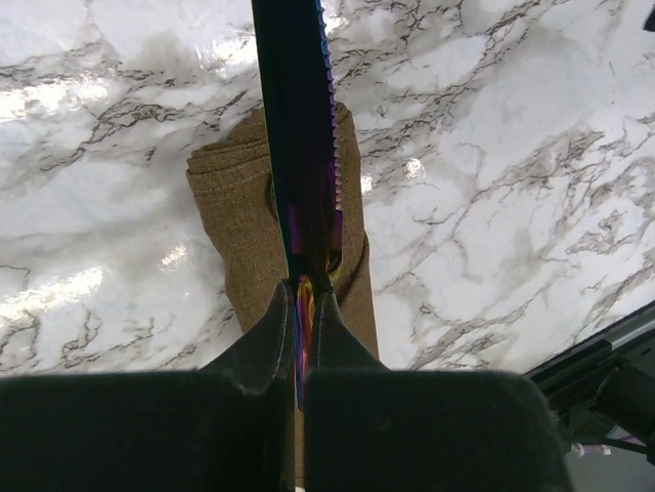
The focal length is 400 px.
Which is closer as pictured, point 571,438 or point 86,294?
point 86,294

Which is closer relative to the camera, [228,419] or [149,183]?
[228,419]

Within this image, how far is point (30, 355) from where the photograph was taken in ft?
0.690

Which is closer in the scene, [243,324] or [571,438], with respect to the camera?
[243,324]

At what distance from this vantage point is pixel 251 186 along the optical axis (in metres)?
0.196

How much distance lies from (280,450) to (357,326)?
0.193 meters

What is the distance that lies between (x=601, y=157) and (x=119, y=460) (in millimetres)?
396

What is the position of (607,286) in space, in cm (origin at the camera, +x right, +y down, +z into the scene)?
(27.4, 3.5, 39.3)

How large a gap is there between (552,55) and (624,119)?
103mm

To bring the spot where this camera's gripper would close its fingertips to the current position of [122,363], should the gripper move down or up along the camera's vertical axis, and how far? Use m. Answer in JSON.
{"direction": "down", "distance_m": 0.047}

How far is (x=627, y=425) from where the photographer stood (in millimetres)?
397

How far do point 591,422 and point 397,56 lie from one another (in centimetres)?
44.6

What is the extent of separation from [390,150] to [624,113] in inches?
8.66

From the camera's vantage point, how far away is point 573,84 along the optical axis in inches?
11.53

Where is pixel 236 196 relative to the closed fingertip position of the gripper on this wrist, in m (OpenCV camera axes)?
(-0.039, -0.045, 0.046)

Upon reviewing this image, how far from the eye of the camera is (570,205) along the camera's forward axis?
13.13 inches

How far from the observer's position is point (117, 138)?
0.194 m

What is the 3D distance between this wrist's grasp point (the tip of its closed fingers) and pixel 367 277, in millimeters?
110

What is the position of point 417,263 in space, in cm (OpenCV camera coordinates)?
(6.3, 0.9, 29.0)

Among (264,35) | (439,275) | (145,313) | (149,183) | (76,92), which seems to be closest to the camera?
(264,35)

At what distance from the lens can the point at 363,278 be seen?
0.252 m

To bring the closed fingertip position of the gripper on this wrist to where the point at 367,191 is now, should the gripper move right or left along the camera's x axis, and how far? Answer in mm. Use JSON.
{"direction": "right", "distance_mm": 30}

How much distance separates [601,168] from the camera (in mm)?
333

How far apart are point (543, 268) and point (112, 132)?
33.7cm

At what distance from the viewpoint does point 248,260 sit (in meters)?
0.214

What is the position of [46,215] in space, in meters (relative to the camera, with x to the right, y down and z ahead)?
(-0.138, -0.017, 0.193)

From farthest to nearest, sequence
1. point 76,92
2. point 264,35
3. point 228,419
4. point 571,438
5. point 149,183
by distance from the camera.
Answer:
point 571,438
point 149,183
point 76,92
point 264,35
point 228,419
